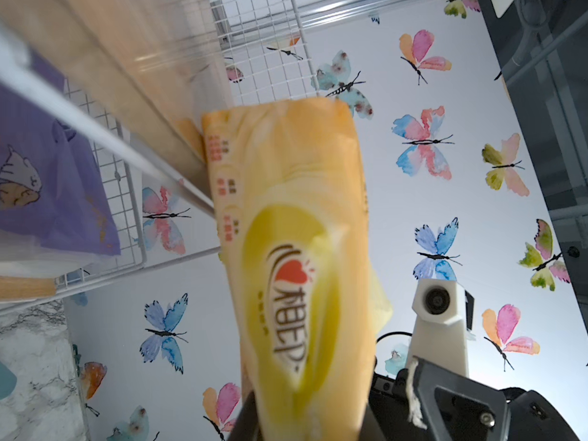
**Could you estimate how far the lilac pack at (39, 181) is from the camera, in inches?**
7.2

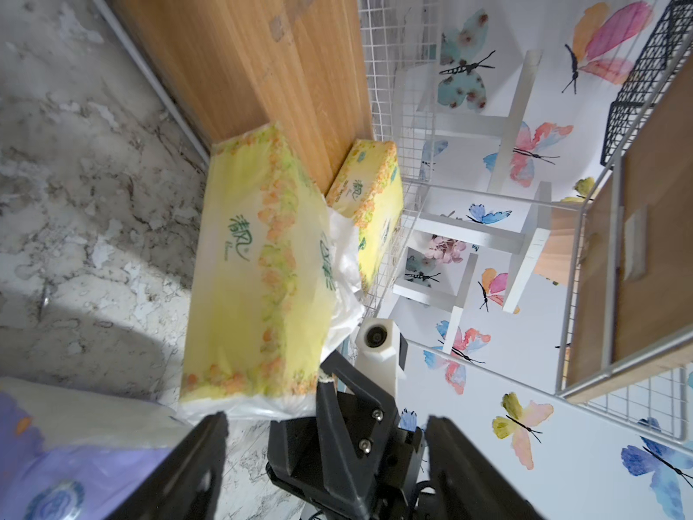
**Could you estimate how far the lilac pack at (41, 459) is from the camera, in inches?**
3.2

